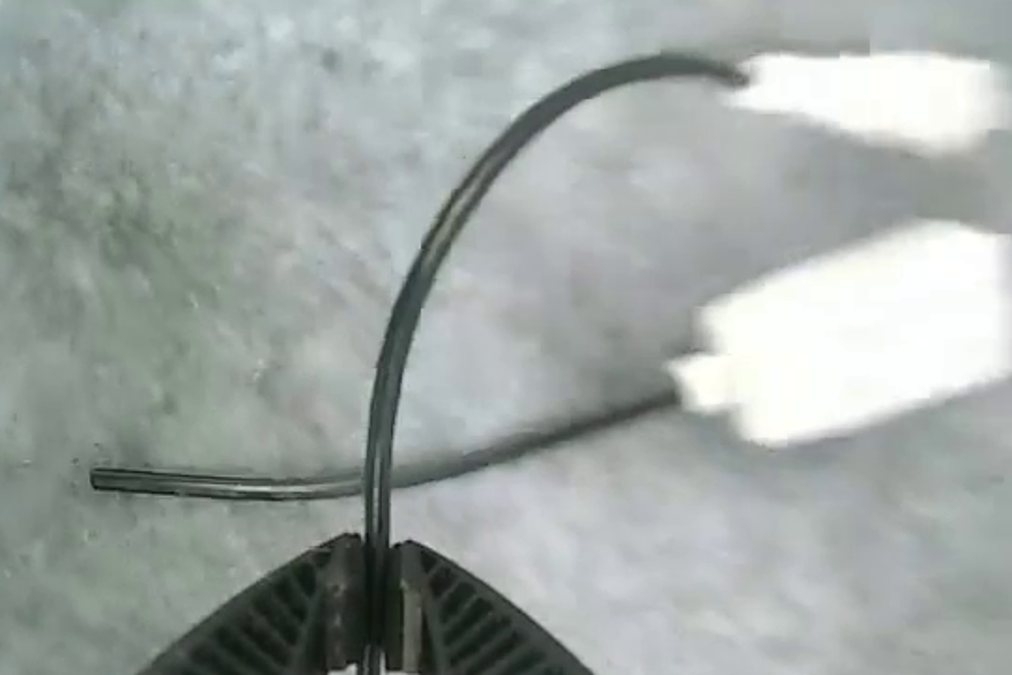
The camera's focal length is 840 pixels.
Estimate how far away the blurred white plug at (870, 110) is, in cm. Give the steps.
Real span ~ 1.5 cm
Edges: (868, 142), (874, 55)
Span in the image = sqrt((874 - 868)**2 + (142 - 55)**2) = 87 px
Depth = focal length * real span / span in the image = 840 * 1.5 / 87 = 14.5 cm
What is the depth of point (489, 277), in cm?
16.9
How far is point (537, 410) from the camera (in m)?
0.181
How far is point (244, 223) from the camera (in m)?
0.165
